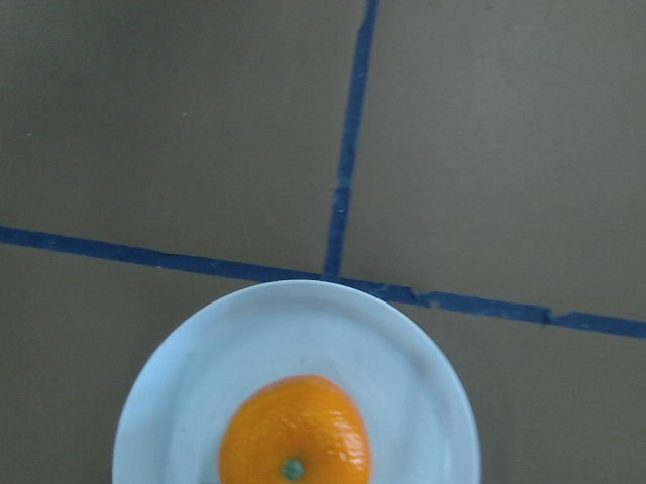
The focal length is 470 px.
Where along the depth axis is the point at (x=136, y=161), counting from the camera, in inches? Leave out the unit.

11.1

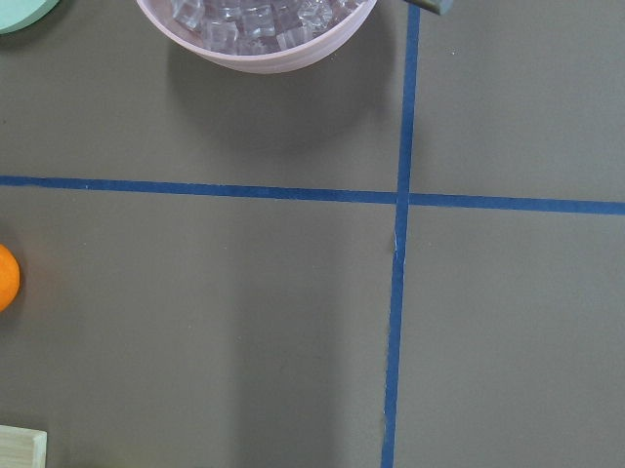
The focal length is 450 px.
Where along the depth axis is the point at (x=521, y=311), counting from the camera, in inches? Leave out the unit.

14.5

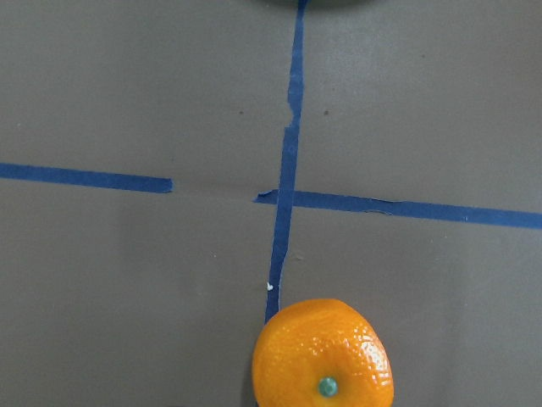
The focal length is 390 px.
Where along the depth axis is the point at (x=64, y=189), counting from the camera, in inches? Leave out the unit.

9.9

